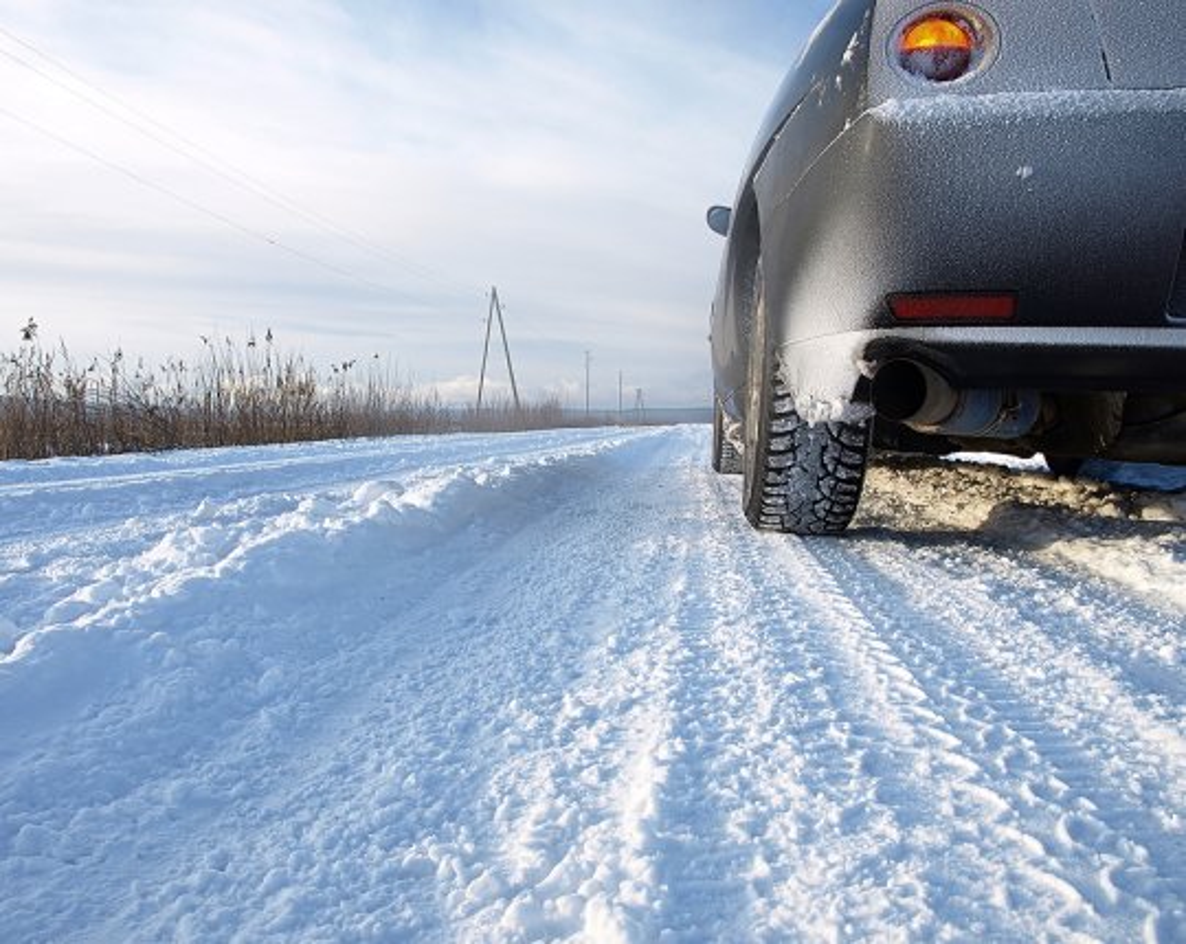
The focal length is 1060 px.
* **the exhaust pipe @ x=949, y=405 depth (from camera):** 1.58 meters
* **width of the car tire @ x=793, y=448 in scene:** 0.22 meters
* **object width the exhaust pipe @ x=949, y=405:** 0.07 meters
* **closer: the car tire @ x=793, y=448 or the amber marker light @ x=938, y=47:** The amber marker light
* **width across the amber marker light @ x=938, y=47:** 0.10 meters
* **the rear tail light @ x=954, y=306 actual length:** 0.16 meters
